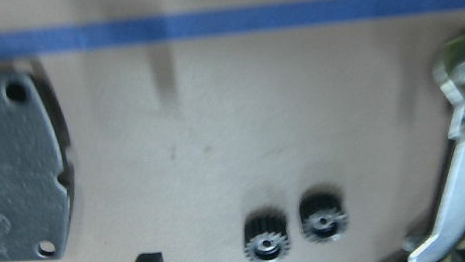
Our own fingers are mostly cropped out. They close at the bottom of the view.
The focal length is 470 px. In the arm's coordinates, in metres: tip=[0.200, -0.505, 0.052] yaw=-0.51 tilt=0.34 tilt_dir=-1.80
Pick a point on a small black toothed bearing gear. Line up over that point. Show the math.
Small black toothed bearing gear: pixel (266, 232)
Spot straight below the gripper: (284, 173)
Offset right in the image ≈ -0.009 m
Offset up in the image ≈ -0.027 m
Image right, in the arm's axes = (cos(yaw), sin(yaw)) = (cos(-0.51), sin(-0.51)) = (0.873, -0.488)
Image up, in the arm's axes = (-sin(yaw), cos(yaw)) = (0.488, 0.873)
Move = offset right × image right + offset up × image up = -0.009 × (0.873, -0.488) + (-0.027) × (0.488, 0.873) = (-0.021, -0.019) m
Goal = tip + move = (0.200, -0.505) + (-0.021, -0.019) = (0.179, -0.524) m
Distance to move = √((-0.021)² + (-0.019)²) = 0.028 m
Lined up to begin with (within 0.02 m)? 0.028 ≥ 0.02, so no
